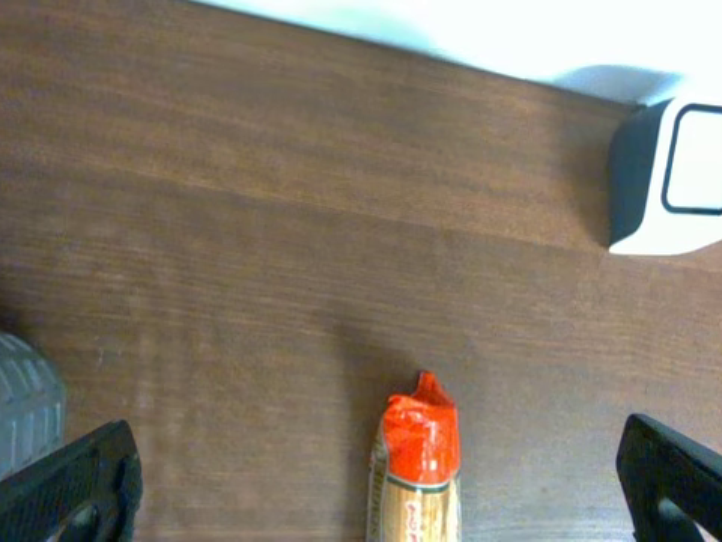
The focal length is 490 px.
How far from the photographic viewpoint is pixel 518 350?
41.4cm

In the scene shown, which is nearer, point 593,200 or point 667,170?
point 667,170

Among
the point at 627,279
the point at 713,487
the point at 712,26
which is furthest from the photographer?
the point at 627,279

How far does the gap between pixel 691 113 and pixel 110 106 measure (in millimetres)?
449

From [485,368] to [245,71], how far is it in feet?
1.033

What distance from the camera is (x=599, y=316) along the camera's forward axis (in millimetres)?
432

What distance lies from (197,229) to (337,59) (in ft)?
0.609

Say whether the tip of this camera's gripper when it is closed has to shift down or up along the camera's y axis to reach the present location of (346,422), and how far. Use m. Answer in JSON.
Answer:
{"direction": "down", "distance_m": 0.084}

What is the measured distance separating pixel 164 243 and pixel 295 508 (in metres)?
0.223

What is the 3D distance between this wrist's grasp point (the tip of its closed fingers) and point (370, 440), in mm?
306

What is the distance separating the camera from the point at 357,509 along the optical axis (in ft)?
1.234

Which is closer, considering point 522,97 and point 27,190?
point 27,190

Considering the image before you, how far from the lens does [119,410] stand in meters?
0.356

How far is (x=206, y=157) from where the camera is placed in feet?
1.274

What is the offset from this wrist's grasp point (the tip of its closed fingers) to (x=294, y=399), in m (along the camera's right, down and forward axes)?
(-0.054, 0.065, 0.283)

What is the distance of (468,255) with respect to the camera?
1.368 ft

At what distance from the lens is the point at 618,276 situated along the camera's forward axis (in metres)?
0.440

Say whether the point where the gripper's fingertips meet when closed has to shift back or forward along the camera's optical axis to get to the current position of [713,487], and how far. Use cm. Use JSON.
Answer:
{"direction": "back", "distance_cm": 3.0}

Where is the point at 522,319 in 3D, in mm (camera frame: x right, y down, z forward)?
(141, 42, 418)

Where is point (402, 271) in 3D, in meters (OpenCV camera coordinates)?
(0.035, 0.001, 0.405)

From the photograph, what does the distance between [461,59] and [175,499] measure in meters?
0.427

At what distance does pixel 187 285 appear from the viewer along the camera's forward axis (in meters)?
0.374

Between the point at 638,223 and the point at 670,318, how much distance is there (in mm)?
118

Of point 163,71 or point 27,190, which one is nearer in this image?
point 27,190

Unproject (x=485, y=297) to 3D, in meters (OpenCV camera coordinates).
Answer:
(0.107, 0.023, 0.415)

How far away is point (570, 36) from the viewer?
1.270 feet

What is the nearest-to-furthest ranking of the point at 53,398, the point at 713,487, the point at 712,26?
the point at 713,487 → the point at 53,398 → the point at 712,26
